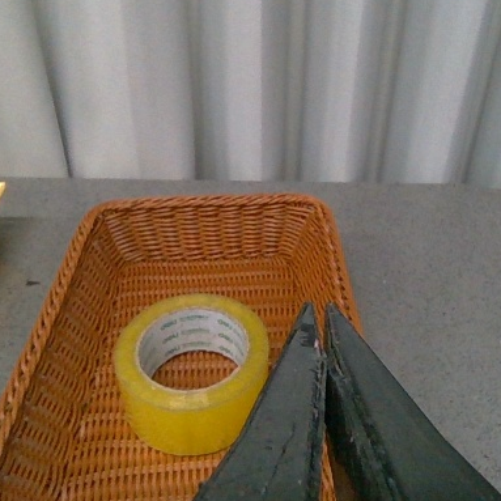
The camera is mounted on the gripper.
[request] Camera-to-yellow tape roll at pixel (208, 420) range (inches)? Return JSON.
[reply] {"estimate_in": 13.1}
